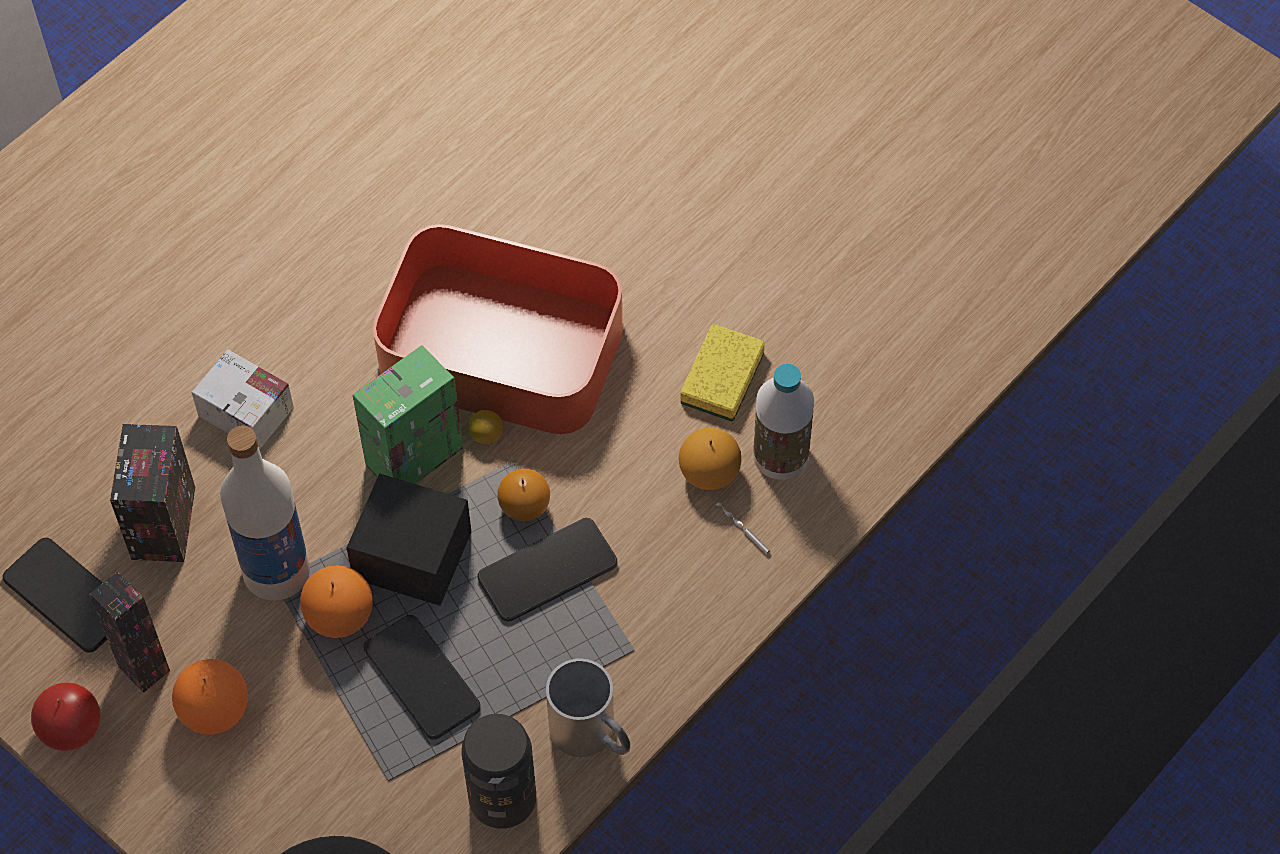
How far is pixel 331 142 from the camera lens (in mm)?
3389

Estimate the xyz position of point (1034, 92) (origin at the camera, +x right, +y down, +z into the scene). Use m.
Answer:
(0.496, -0.420, 3.422)

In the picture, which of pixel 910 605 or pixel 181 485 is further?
pixel 910 605

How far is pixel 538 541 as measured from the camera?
309.5 cm

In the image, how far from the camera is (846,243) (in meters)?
3.309

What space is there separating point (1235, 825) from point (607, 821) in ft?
2.817

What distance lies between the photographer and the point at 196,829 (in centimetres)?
293.3

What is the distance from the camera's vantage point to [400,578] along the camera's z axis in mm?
3035

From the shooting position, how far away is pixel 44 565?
10.120 ft

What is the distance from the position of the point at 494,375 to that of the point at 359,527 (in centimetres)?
29.1

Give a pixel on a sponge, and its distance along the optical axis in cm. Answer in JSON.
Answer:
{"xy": [722, 372], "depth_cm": 318.7}

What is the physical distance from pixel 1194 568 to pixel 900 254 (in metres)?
0.579

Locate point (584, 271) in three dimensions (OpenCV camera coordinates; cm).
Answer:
(-6.5, -18.3, 321.1)

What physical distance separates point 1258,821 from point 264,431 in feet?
4.925

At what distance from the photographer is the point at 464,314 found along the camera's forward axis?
128.23 inches

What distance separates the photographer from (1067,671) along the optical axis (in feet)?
8.924

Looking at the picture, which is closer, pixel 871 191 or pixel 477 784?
pixel 477 784

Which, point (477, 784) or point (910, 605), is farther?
point (910, 605)

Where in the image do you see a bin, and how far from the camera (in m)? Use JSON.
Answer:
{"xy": [505, 324], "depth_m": 3.250}
